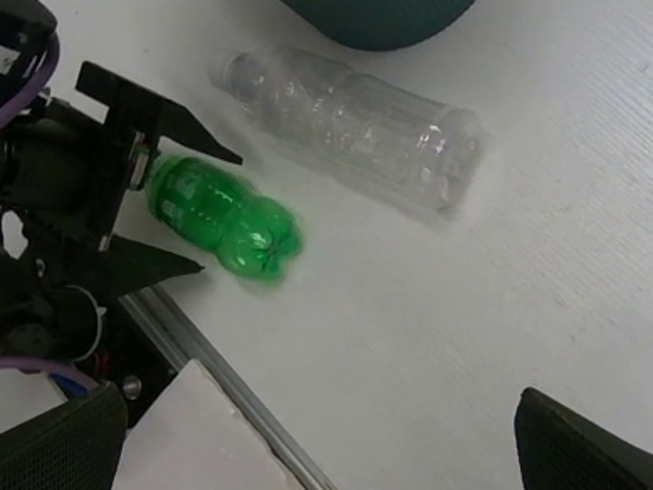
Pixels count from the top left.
Measure how far the green bottle at column 214, row 208 is from the gripper's fingertips.
Answer:
roughly 38.1 cm
